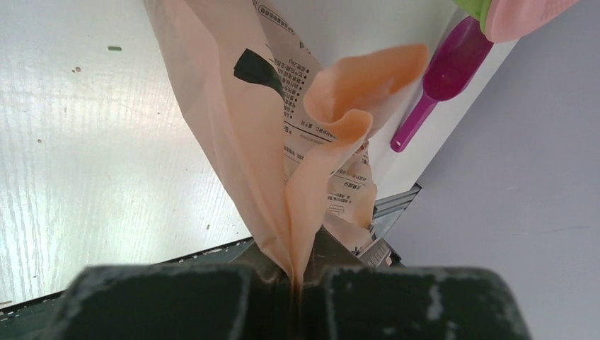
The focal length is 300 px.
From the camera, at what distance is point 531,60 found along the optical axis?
24.62 inches

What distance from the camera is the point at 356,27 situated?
0.30 m

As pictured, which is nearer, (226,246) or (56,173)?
(56,173)

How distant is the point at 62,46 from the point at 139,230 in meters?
0.18

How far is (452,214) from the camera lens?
30.55 inches

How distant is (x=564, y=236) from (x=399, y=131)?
449mm

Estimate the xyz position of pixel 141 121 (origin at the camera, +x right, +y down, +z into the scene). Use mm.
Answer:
(-120, -37, 227)

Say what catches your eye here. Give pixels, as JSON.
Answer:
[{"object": "bag", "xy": [212, 106]}]

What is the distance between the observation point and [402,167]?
63.7 centimetres

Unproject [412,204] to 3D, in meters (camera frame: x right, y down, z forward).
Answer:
(0.312, 0.093, 0.850)

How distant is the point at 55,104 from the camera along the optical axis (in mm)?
186

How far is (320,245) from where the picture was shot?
0.297ft

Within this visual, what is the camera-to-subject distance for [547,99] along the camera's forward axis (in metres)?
0.61

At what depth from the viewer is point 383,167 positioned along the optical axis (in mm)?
574

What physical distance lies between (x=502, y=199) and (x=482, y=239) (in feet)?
0.36

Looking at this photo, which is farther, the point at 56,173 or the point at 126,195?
the point at 126,195

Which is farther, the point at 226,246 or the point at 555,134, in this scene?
the point at 555,134

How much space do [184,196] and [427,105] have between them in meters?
0.36
